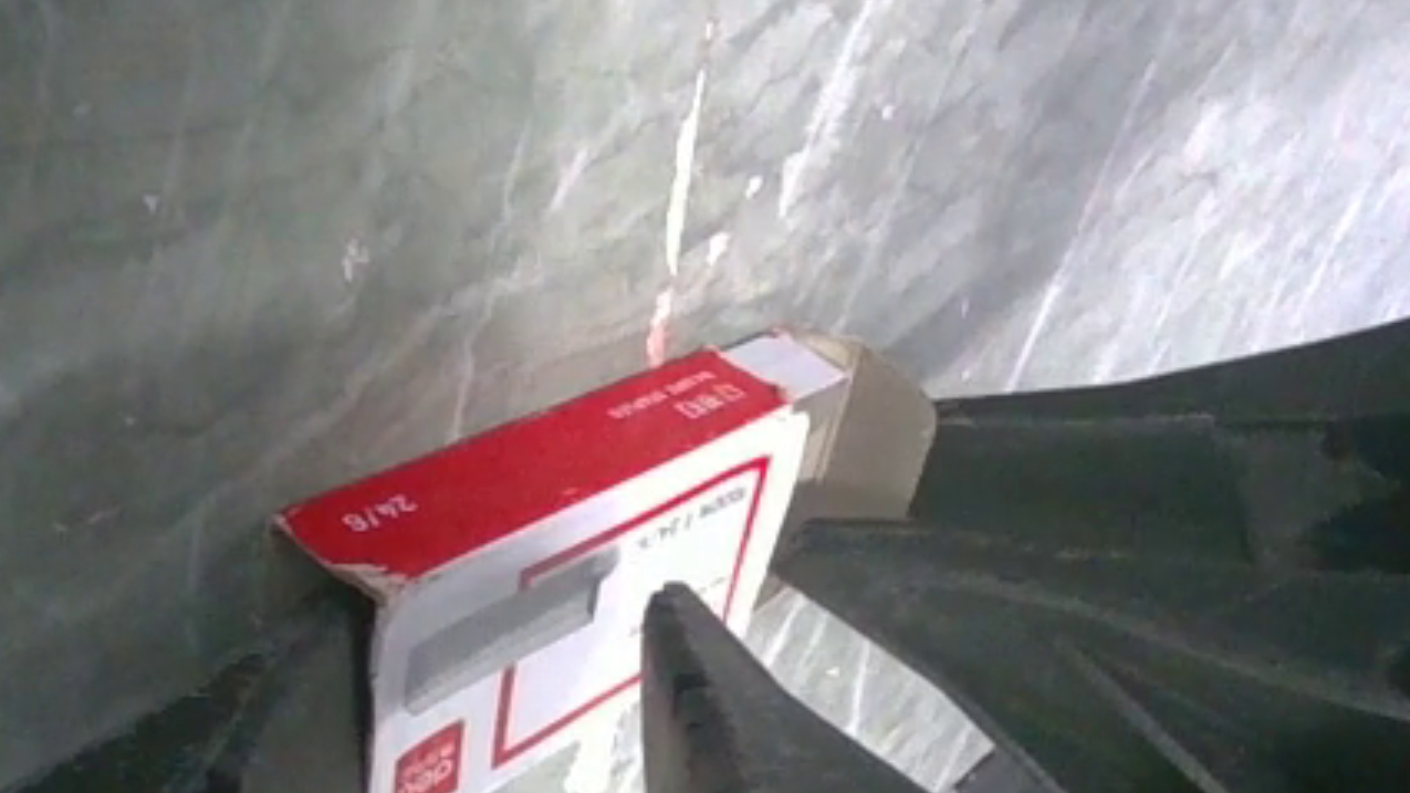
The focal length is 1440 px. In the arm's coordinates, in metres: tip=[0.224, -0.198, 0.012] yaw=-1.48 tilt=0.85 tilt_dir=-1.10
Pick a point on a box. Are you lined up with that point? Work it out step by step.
Box: at (505, 542)
Going straight down, the gripper lands at: (498, 601)
Error right in the image ≈ -0.001 m
Error up in the image ≈ 0.010 m
Image right, in the arm's axes = (cos(yaw), sin(yaw)) = (cos(-1.48), sin(-1.48)) = (0.091, -0.996)
Image up, in the arm's axes = (-sin(yaw), cos(yaw)) = (0.996, 0.091)
Move = error right × image right + error up × image up = -0.001 × (0.091, -0.996) + 0.010 × (0.996, 0.091) = (0.010, 0.002) m
Target = tip + move = (0.224, -0.198) + (0.010, 0.002) = (0.234, -0.196) m
Length of the move = √(0.010² + 0.002²) = 0.010 m
Lined up (within 0.02 m)? 0.010 < 0.02, so yes
